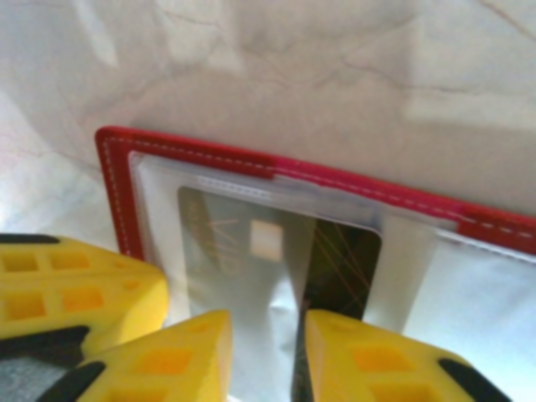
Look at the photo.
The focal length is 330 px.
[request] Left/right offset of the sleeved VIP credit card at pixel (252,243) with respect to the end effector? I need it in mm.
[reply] 5 mm to the left
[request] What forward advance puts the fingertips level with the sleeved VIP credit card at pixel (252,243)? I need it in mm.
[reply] 11 mm
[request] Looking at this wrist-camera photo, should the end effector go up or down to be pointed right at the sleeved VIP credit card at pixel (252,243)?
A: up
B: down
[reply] A
